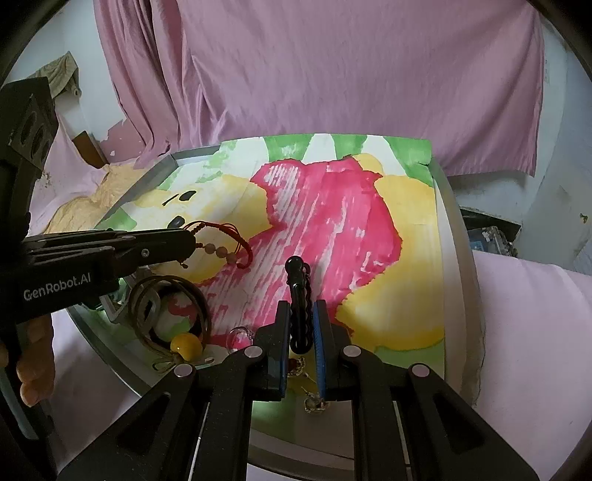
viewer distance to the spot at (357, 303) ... 13.2 cm
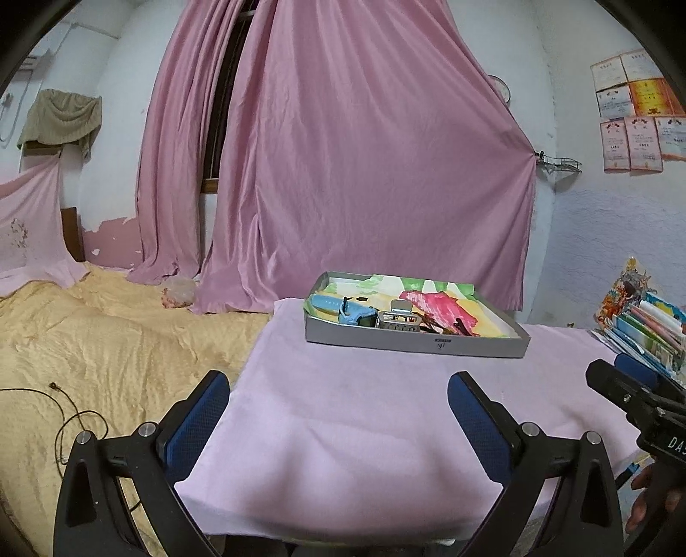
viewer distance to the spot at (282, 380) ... 26.0 cm
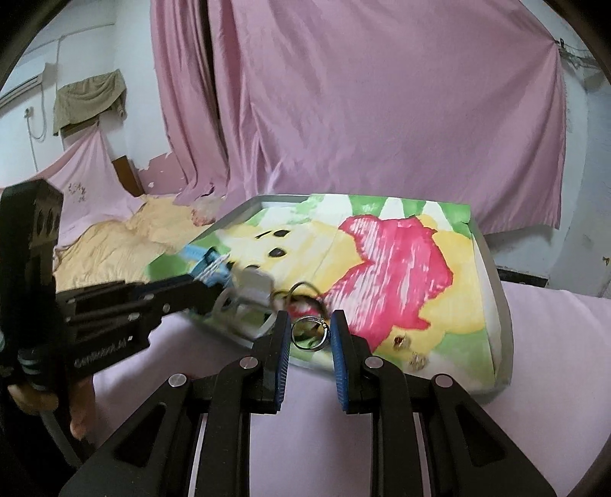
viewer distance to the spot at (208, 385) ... 6.6 cm
